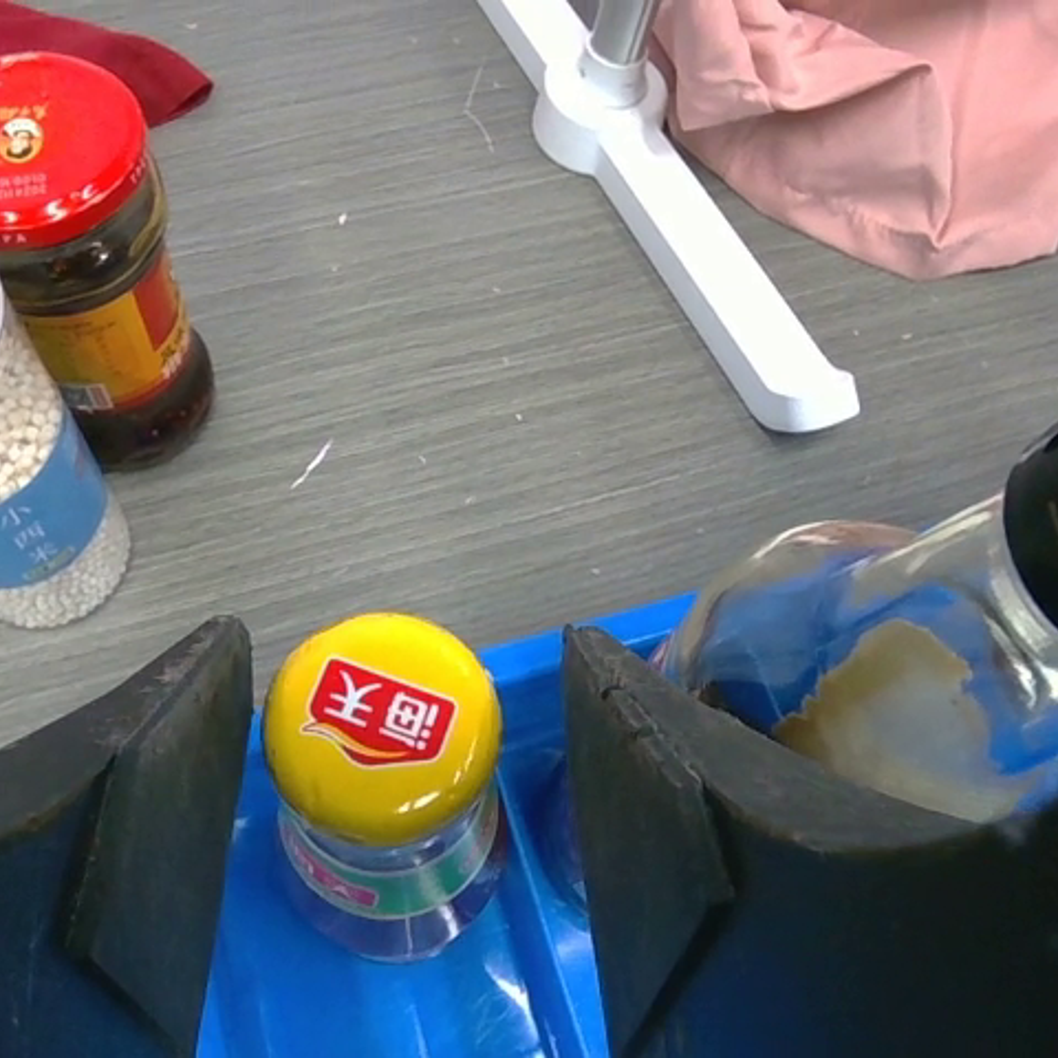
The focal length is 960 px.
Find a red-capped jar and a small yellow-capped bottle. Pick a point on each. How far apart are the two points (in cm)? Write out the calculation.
Red-capped jar: pixel (18, 153), depth ≈ 24.8 cm
Small yellow-capped bottle: pixel (382, 721), depth ≈ 12.8 cm
Gap across the image ≈ 16.0 cm
Depth gap = 24.8 - 12.8 = 12.0 cm
Total distance = √(gap across the image² + depth gap²) = √(16.0² + 12.0²) = 20.0 cm
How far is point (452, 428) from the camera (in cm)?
37.5
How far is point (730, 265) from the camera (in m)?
0.389
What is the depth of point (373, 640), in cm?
13.4
